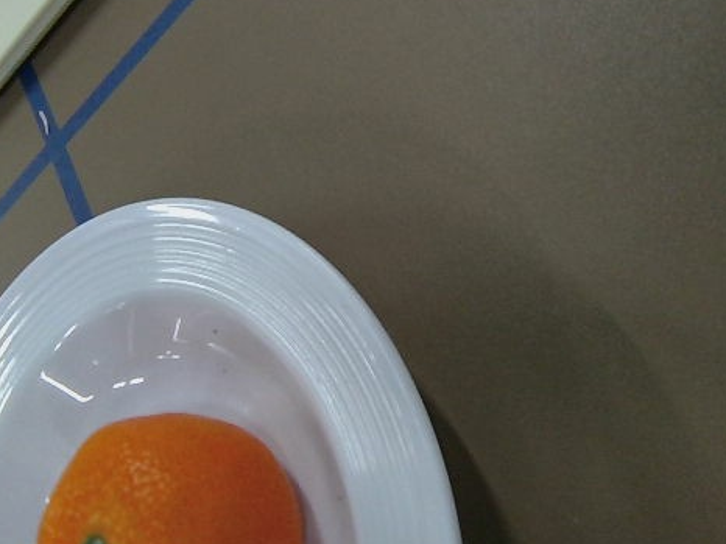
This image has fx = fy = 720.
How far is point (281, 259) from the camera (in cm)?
20.5
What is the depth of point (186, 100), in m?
0.291
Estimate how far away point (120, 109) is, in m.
0.312
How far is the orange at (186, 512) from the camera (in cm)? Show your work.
True size ≈ 7.0 cm
Opposite edges: (44, 512), (299, 512)
Size in the image = 299 - 44 = 255 px
Distance = focal length · true size / size in the image = 720 · 7.0 / 255 = 19.8 cm
